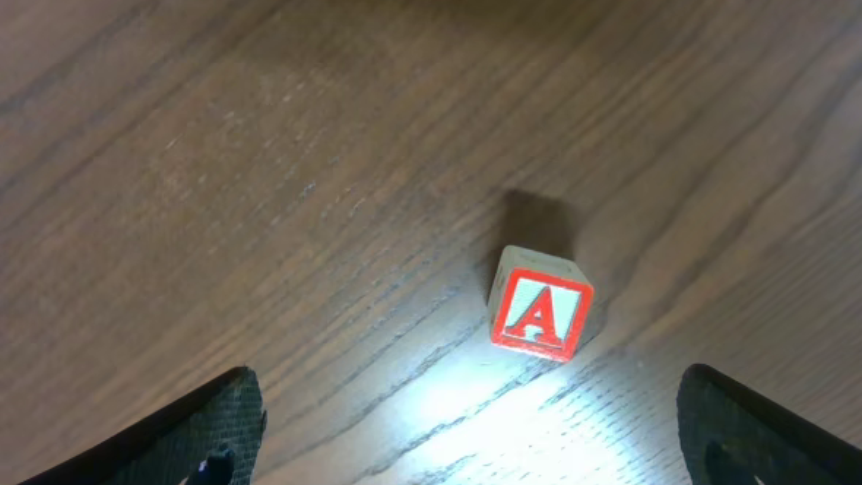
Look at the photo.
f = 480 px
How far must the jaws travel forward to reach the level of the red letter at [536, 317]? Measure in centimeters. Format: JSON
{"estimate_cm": 6.5}
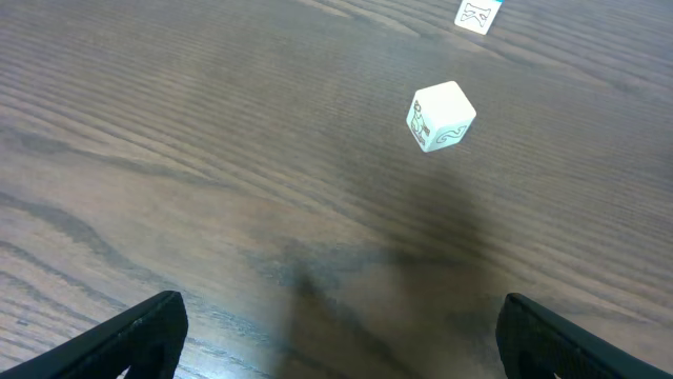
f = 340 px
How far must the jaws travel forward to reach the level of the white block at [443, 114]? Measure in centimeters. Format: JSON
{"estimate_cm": 13.7}
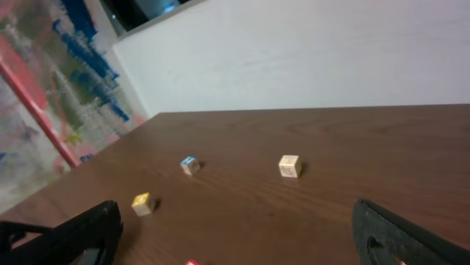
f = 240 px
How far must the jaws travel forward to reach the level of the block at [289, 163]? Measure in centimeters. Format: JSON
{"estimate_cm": 29.4}
